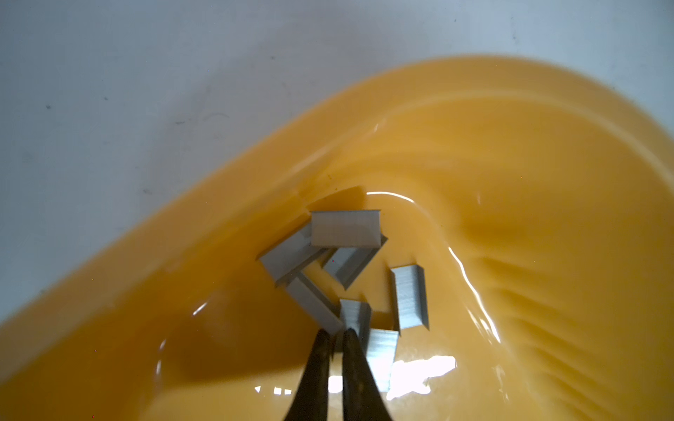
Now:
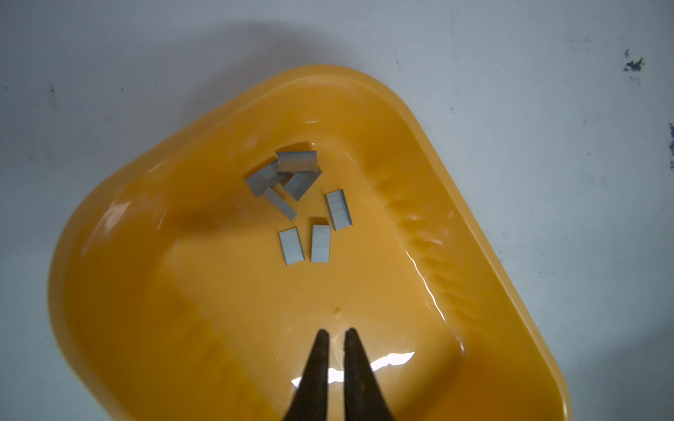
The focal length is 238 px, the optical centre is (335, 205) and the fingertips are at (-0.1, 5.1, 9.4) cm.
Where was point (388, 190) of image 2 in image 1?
[501, 268]
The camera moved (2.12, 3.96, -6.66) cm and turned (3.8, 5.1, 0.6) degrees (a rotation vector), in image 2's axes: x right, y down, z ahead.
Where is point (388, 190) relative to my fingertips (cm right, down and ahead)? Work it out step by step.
Same point in image 1: (501, 268)
Lens distortion: small
Without the rotation = (501, 268) rotated by (-3.8, -5.1, -0.6) degrees = (475, 280)
Disparity in y = 280 - 190 = 90 px
Pixels from centre = 280 - 205 = 75 px
Depth = (focal length * move down - pixels from centre * move ahead) / disparity = (238 * 3.96 - 75 * (-6.66)) / 90 = (942.48 - (-499.5)) / 90 = 1441.98 / 90 = 16.0 cm
Right of the camera = (x - centre x) * depth / focal length = (388 - 335) * 16.0 / 238 = 3.6 cm
Down from the camera = (y - centre y) * depth / focal length = (190 - 205) * 16.0 / 238 = -1.0 cm
From the fingertips = (right, down, depth) - fingertips = (3.6, -1.0, 16.0) - (-0.1, 5.1, 9.4) = (3.7, -6.1, 6.6) cm
Would closing now pinch that exact spot? no
